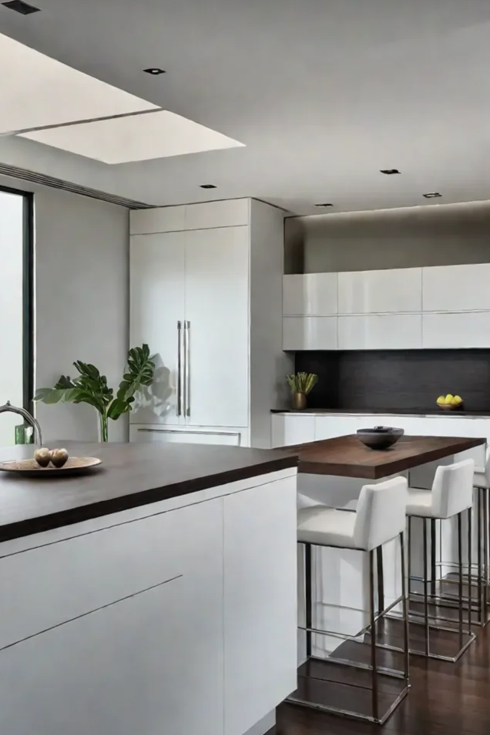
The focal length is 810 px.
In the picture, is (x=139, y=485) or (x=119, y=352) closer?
(x=139, y=485)

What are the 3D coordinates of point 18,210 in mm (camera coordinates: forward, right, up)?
(5760, -1619, 1118)

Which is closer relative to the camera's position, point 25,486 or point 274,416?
point 25,486

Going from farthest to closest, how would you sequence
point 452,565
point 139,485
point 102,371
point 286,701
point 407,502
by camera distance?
point 102,371
point 452,565
point 407,502
point 286,701
point 139,485

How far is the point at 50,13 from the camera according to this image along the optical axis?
3032 millimetres

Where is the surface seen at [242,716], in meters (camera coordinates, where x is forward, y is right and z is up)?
(2.64, -0.01, -1.14)

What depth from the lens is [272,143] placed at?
4.81m

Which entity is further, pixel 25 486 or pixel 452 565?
pixel 452 565

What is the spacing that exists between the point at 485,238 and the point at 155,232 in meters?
2.70

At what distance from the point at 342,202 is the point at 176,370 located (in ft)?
6.29

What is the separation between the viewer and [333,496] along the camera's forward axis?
3.56m

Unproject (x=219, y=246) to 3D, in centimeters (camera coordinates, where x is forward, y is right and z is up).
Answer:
(647, -20, 97)

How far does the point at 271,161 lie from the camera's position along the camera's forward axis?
523 cm

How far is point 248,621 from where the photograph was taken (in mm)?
2696

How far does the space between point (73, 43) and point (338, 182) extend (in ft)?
9.36

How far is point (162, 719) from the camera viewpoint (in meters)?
2.23

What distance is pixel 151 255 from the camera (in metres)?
6.76

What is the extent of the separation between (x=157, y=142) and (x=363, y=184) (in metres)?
1.56

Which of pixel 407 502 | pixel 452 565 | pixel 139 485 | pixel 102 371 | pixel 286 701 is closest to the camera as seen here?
pixel 139 485

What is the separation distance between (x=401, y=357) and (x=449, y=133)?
2.64m

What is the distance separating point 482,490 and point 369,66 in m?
2.53

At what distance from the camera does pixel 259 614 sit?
9.08 ft

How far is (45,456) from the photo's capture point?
8.27 ft
